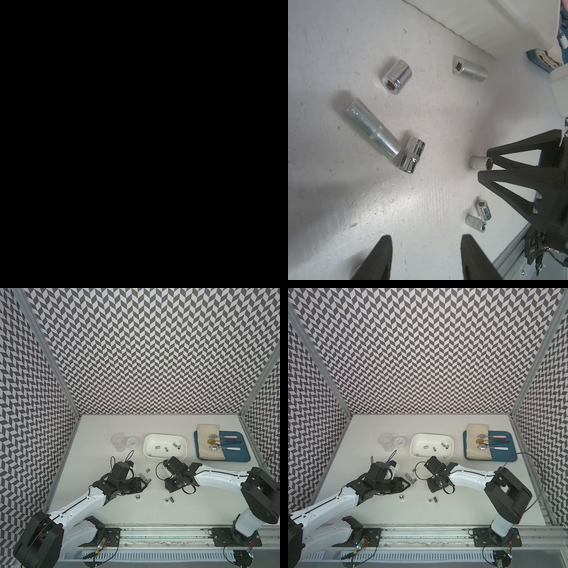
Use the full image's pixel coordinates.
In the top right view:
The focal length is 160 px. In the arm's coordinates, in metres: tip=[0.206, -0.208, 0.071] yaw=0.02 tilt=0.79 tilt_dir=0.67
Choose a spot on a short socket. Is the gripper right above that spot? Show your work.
Short socket: pixel (412, 155)
Where the gripper would land: (377, 208)
Gap right in the picture: about 0.025 m
Gap up in the picture: about 0.043 m
Picture right, in the arm's axes = (cos(yaw), sin(yaw)) = (cos(0.02), sin(0.02)) = (1.000, 0.020)
Picture up, in the arm's axes = (-sin(yaw), cos(yaw)) = (-0.020, 1.000)
Move = gap right * picture right + gap up * picture up = 0.025 * (1.000, 0.020) + 0.043 * (-0.020, 1.000) = (0.024, 0.043) m
Goal = tip + move = (0.206, -0.208) + (0.024, 0.043) = (0.230, -0.165) m
Length of the move = sqrt(0.024^2 + 0.043^2) = 0.049 m
Lined up (within 0.02 m)? 0.049 >= 0.02, so no
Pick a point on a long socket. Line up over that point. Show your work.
Long socket: pixel (371, 132)
Where the gripper would land: (377, 208)
Gap right in the picture: about -0.012 m
Gap up in the picture: about 0.060 m
Picture right, in the arm's axes = (cos(yaw), sin(yaw)) = (cos(0.02), sin(0.02)) = (1.000, 0.020)
Picture up, in the arm's axes = (-sin(yaw), cos(yaw)) = (-0.020, 1.000)
Move = gap right * picture right + gap up * picture up = -0.012 * (1.000, 0.020) + 0.060 * (-0.020, 1.000) = (-0.013, 0.060) m
Goal = tip + move = (0.206, -0.208) + (-0.013, 0.060) = (0.193, -0.148) m
Length of the move = sqrt((-0.013)^2 + 0.060^2) = 0.061 m
Lined up to begin with (within 0.02 m)? 0.061 >= 0.02, so no
